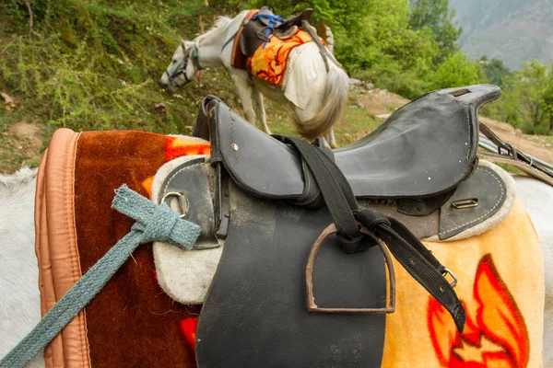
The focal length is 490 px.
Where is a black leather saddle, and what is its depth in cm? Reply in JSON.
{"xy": [296, 236], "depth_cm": 72.3}
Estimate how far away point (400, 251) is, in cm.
71.1
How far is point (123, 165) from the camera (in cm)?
73.6
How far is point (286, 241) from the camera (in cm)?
71.8
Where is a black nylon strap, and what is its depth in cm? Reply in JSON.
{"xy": [379, 225], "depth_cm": 70.4}
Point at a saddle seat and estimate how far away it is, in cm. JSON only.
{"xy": [365, 162], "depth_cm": 80.4}
